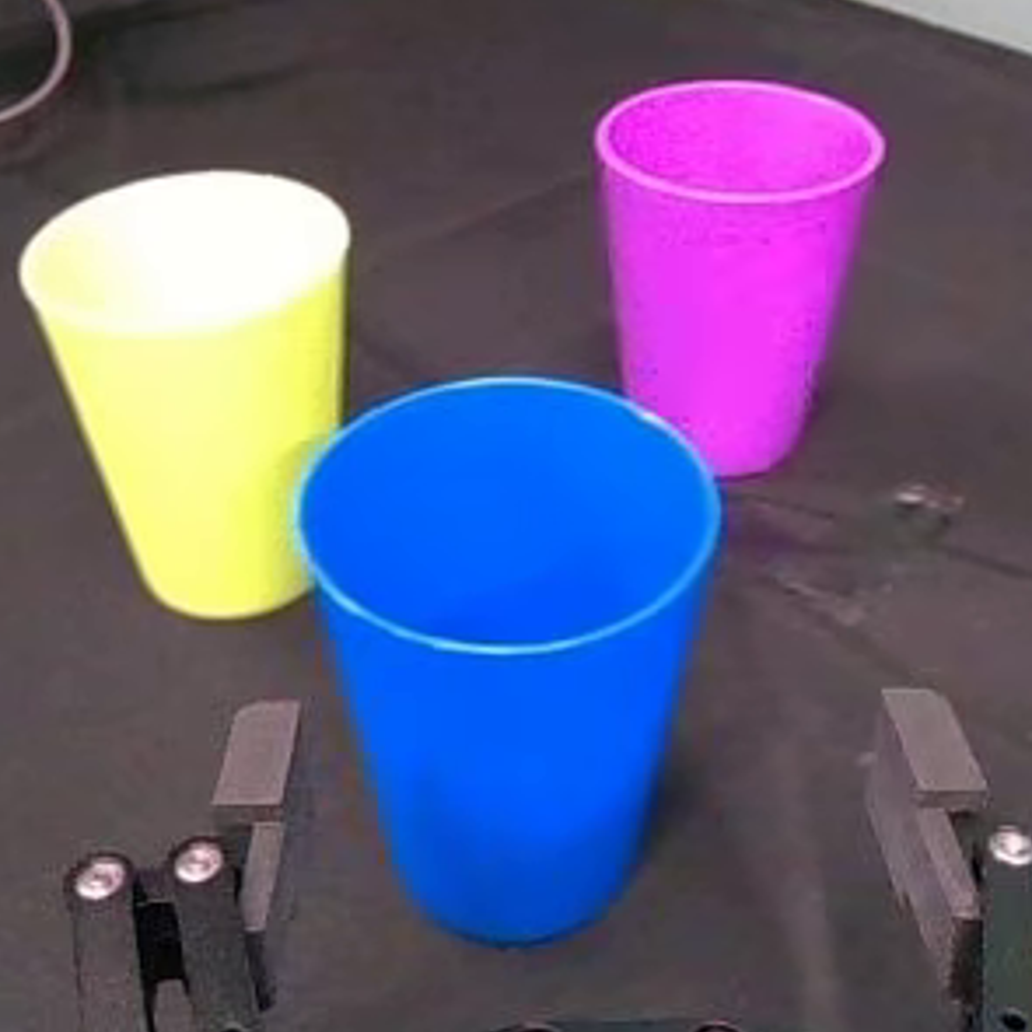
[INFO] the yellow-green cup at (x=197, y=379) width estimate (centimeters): 5.4
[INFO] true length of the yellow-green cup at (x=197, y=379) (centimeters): 9.6
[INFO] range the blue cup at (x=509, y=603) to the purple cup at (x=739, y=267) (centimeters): 9.3
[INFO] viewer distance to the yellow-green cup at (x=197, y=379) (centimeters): 25.5
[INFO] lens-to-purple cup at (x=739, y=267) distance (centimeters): 30.0
